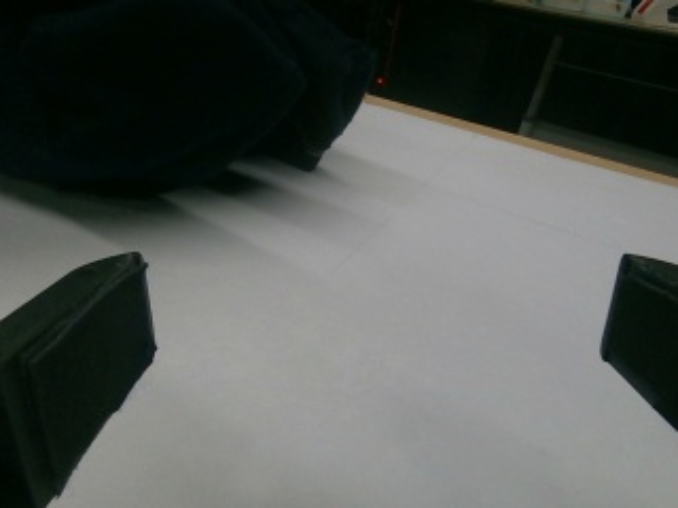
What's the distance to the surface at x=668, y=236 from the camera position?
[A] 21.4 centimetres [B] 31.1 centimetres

B

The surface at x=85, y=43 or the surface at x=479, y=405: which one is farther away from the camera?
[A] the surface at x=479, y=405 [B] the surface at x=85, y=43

B

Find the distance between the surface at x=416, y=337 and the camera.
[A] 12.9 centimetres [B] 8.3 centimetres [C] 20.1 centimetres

C

